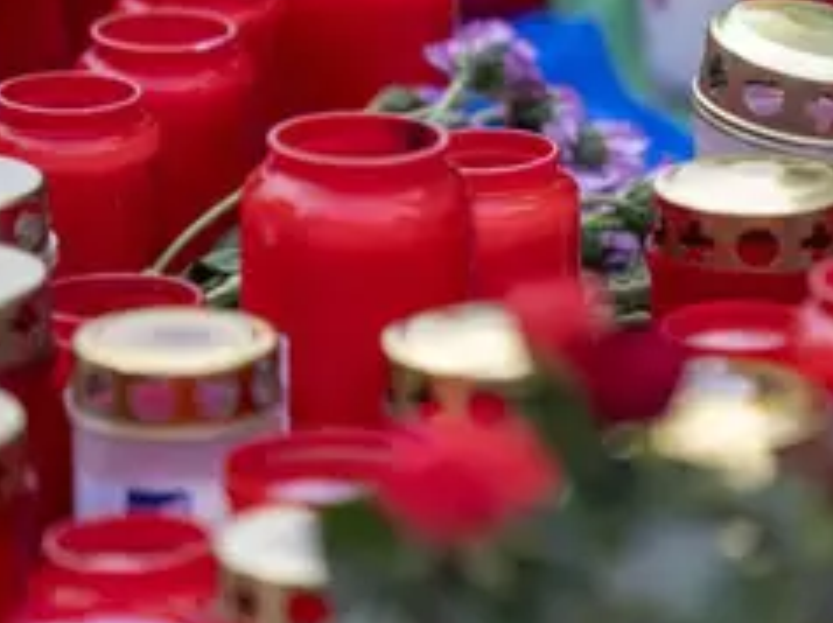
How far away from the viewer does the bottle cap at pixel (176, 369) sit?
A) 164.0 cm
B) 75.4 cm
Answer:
A
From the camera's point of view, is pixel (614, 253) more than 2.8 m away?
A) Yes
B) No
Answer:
B
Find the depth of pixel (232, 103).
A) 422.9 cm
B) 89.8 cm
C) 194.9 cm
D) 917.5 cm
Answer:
C
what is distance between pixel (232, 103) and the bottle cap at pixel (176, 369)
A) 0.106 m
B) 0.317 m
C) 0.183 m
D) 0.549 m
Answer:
B
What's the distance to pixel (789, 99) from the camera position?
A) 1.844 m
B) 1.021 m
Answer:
A
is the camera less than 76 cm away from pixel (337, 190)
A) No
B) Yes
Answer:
A
